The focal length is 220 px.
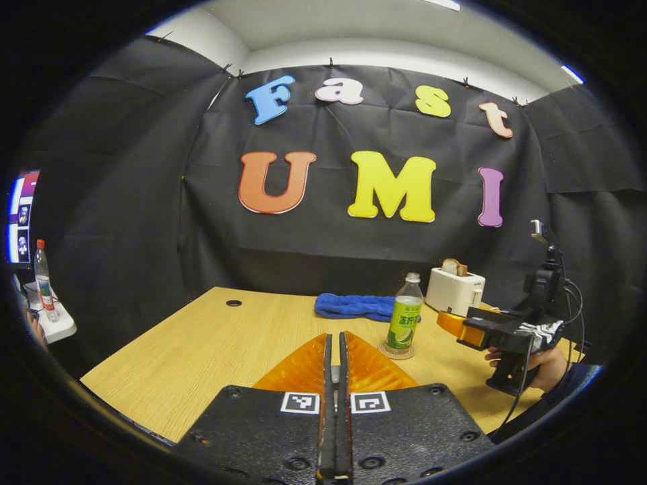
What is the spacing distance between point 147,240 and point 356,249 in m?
0.787

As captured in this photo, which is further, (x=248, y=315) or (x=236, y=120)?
(x=236, y=120)

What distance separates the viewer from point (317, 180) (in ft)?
2.541

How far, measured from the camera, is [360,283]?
75.3cm

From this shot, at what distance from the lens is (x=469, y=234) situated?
70.6 cm

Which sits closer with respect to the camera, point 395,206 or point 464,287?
point 464,287

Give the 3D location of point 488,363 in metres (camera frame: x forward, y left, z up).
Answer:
(0.285, -0.350, -0.293)

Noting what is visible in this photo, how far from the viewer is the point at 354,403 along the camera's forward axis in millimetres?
59

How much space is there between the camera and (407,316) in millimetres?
368

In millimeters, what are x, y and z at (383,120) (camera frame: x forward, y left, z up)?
(754, -246, 589)

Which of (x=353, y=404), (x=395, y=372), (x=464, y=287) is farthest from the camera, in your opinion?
(x=464, y=287)

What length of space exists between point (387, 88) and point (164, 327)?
1326 millimetres

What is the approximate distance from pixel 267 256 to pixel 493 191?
96.1 centimetres

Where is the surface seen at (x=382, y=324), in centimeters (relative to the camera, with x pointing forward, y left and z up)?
(54.4, -16.3, -25.9)

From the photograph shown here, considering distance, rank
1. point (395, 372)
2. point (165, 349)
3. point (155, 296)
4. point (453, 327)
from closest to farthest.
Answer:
point (395, 372), point (453, 327), point (165, 349), point (155, 296)

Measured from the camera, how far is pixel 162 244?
0.672 m

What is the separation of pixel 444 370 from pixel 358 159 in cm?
79.6

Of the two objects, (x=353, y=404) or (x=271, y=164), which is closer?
(x=353, y=404)

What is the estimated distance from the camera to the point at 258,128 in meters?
0.810

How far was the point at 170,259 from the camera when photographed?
2.328ft

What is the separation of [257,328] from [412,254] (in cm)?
58.5

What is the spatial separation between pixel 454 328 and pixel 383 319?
35.9 cm

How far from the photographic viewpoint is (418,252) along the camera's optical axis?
0.731 meters
